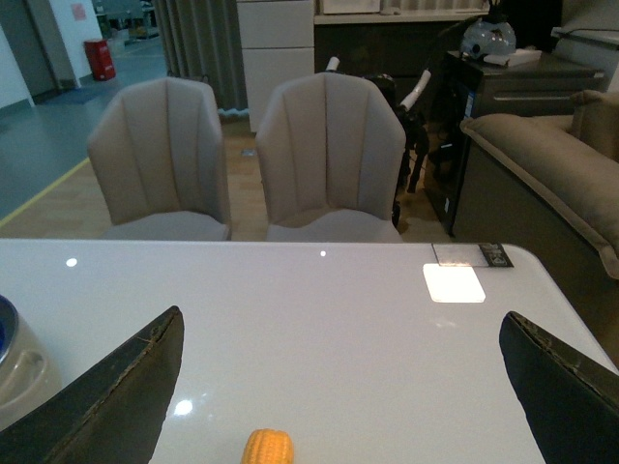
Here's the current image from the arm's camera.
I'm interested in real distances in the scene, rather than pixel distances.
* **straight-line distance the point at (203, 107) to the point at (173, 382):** 112.5 cm.
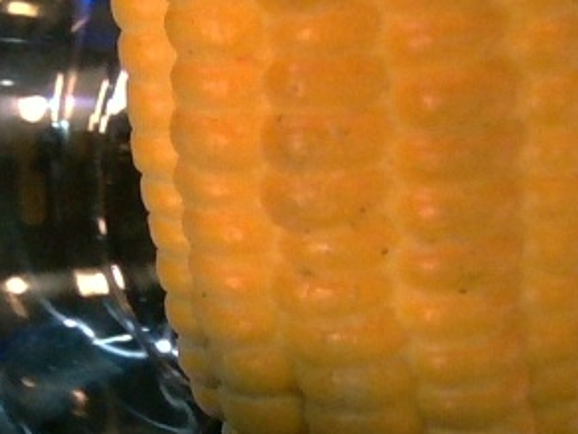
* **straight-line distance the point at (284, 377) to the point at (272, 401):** 0.3 cm.
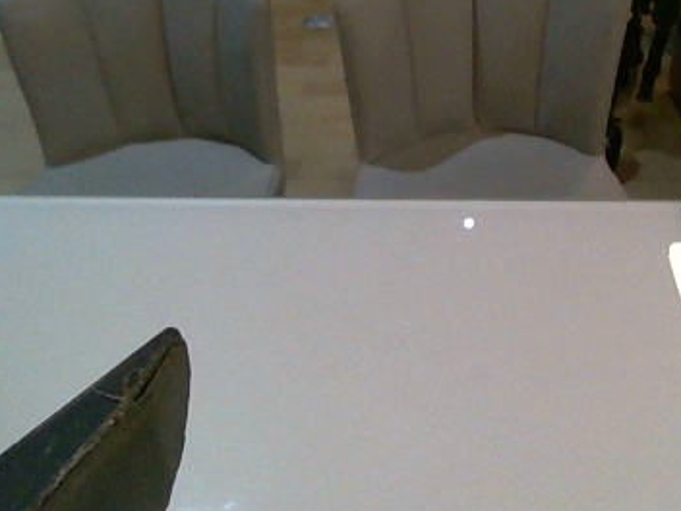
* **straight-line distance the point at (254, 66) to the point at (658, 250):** 71.3 cm.
